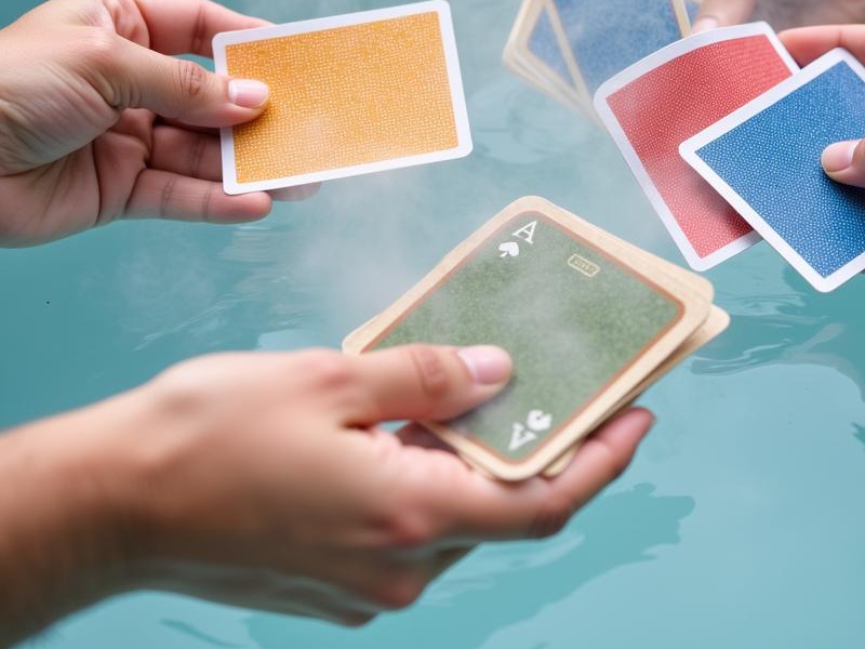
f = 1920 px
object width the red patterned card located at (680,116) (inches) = 2.8
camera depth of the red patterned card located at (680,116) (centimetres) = 69.7
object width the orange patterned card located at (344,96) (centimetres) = 5.7
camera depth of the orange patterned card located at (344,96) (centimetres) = 69.1
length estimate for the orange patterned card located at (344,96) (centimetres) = 8.9
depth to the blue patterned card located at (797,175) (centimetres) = 67.2
